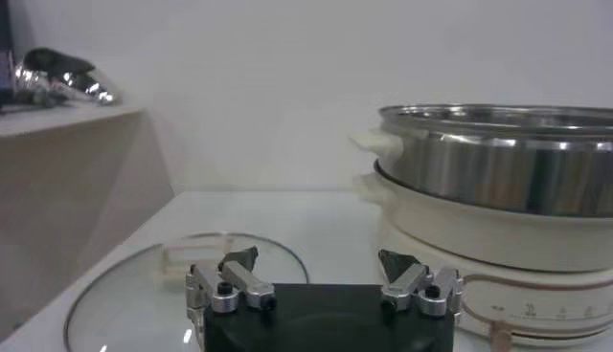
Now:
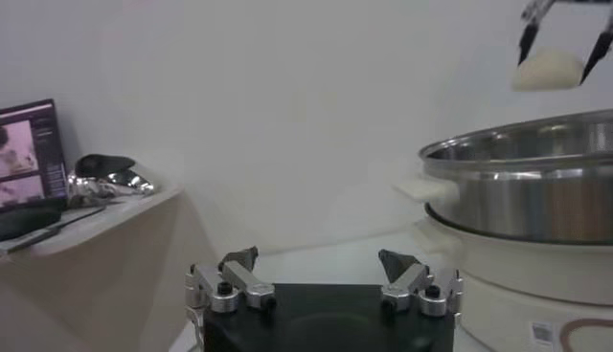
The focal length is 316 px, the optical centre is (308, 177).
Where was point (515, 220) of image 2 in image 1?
[450, 181]
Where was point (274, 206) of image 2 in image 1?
[237, 142]
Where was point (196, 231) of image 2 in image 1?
[154, 154]
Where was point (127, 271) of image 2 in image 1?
[76, 181]
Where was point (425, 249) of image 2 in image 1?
[365, 198]
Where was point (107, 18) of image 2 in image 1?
out of view
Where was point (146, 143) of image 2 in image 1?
[110, 50]
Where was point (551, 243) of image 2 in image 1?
[473, 205]
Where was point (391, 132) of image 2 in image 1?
[366, 90]
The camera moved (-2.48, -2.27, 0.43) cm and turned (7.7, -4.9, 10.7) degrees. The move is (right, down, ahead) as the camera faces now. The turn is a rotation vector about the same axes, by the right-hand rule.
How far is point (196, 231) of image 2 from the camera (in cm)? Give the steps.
Match in image 1: (154, 154)
Lens distortion: small
With the camera's turn undone = (154, 154) rotated by (-7.7, 4.9, -10.7) degrees = (188, 222)
Disparity in y = 222 - 231 = -9 px, too small to triangulate
Depth ≈ 75.1 cm
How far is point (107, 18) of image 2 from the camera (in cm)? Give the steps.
Match in image 1: out of view, so can't triangulate
Depth ≈ 67.7 cm
